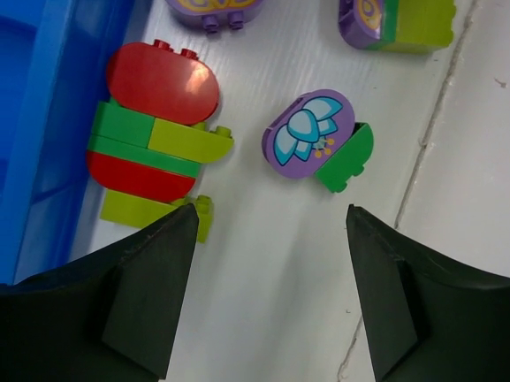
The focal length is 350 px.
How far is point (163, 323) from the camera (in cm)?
11.1
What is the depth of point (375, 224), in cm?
11.7
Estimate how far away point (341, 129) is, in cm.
21.9
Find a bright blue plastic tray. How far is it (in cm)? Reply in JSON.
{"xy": [65, 6], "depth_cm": 13.8}
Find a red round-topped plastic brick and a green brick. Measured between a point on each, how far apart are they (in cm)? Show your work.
Red round-topped plastic brick: at (162, 83), depth ≈ 19.7 cm
Green brick: at (102, 145), depth ≈ 19.7 cm
Gap in the image plane ≈ 4.9 cm
Depth gap = 19.7 - 19.7 = 0.0 cm
Distance = sqrt(gap in the image plane^2 + depth gap^2) = sqrt(4.9^2 + 0.0^2) = 4.9 cm
